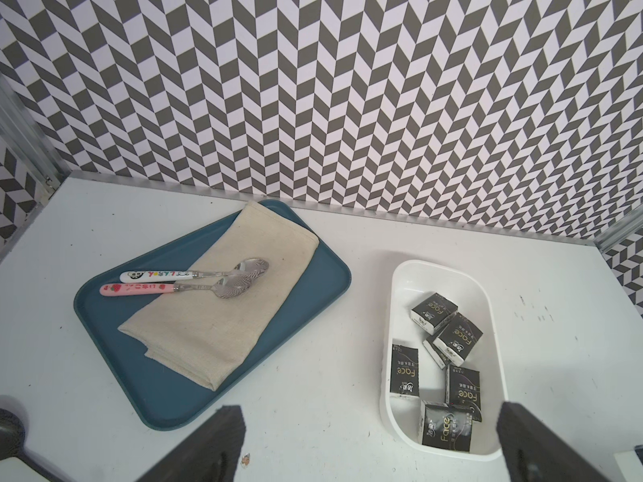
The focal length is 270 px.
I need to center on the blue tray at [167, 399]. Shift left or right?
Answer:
left
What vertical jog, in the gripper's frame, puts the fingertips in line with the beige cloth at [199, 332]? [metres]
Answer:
down 0.16
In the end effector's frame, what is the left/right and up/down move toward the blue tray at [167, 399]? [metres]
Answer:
left 0.21, then down 0.20
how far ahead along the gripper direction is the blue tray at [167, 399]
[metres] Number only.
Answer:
0.15
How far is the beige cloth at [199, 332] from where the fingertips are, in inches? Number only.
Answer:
13
